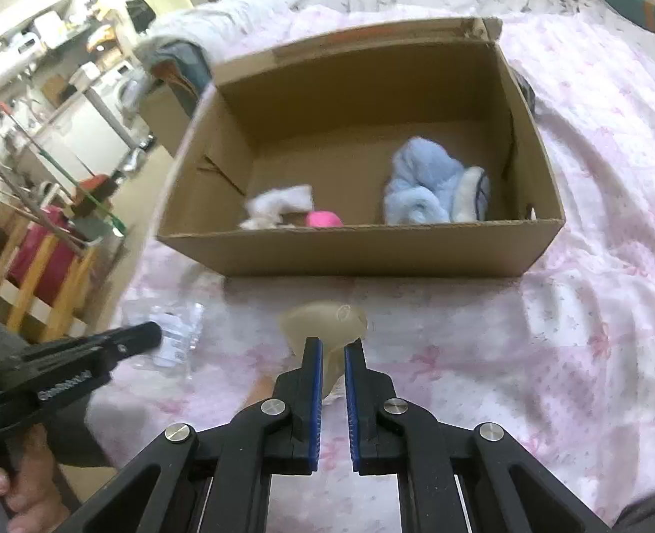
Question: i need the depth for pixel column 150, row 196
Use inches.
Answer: 62.5 inches

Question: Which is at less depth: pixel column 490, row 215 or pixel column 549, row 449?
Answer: pixel column 549, row 449

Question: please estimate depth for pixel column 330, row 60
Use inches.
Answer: 9.3 inches

